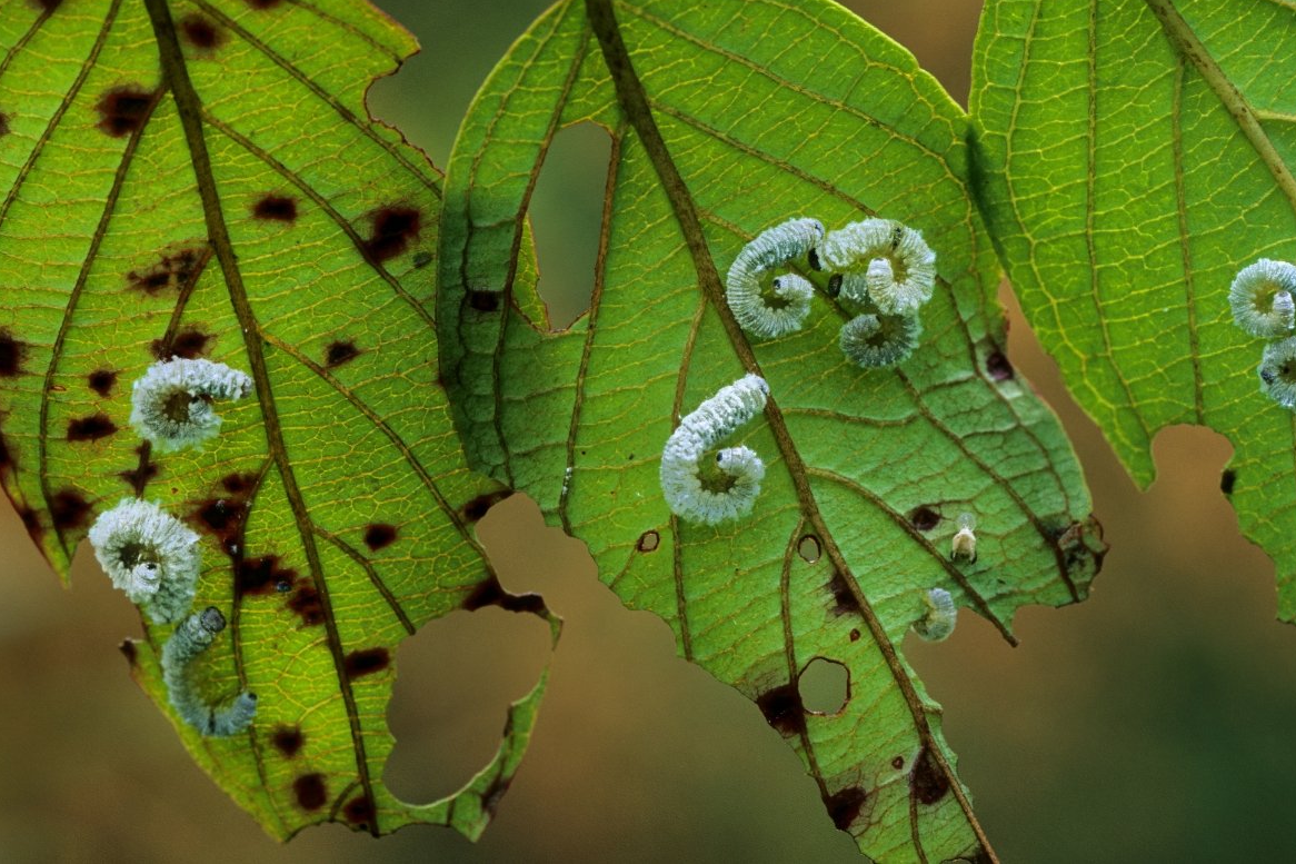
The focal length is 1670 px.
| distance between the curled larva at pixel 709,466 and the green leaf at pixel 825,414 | 13 millimetres |
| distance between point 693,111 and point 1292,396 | 72 millimetres |
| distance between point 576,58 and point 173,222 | 44 millimetres |
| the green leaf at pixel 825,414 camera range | 175 millimetres |
